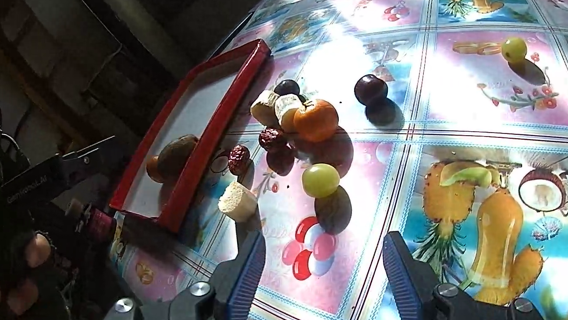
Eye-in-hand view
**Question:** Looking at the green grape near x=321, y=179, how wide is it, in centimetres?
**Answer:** Roughly 2.6 cm.

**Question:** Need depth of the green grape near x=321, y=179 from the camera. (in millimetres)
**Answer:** The depth is 177 mm.

